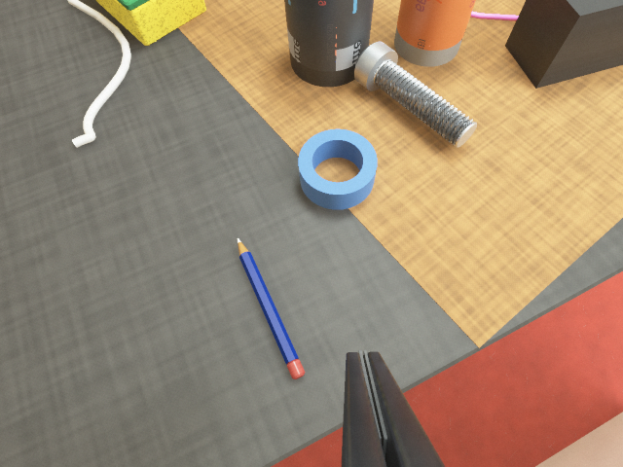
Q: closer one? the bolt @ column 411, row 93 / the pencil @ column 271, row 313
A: The pencil.
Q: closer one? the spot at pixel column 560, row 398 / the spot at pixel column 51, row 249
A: The spot at pixel column 51, row 249.
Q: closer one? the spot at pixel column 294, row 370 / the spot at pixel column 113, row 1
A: The spot at pixel column 294, row 370.
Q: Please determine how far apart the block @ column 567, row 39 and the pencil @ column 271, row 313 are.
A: Approx. 10.0 in.
